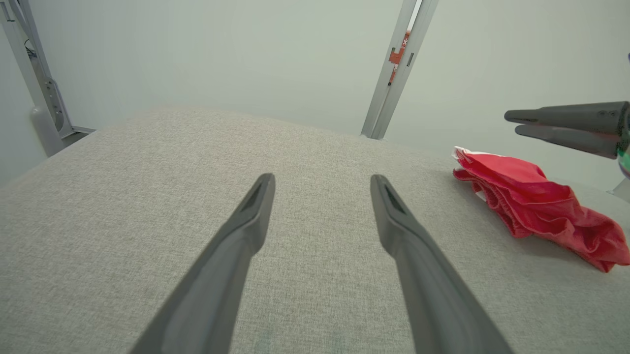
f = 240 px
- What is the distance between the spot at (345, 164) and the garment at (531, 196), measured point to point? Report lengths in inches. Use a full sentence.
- Measured in 3D, the distance from the spot at (345, 164) to the garment at (531, 196) is 8.5 in.
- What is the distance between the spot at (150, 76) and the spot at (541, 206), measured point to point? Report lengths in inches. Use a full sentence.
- Measured in 3D, the distance from the spot at (150, 76) to the spot at (541, 206) is 35.9 in.
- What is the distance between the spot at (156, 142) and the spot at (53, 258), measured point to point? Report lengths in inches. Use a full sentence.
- Measured in 3D, the distance from the spot at (156, 142) to the spot at (53, 258) is 6.9 in.
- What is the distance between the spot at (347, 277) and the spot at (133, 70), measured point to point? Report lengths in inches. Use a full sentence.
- Measured in 3D, the distance from the spot at (347, 277) to the spot at (133, 70) is 32.9 in.
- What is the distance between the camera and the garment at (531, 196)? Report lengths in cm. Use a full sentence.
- From where the picture was taken, the garment at (531, 196) is about 25.6 cm away.
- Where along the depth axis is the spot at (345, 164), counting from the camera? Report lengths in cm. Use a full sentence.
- The distance between the lens and the spot at (345, 164) is 34.0 cm.
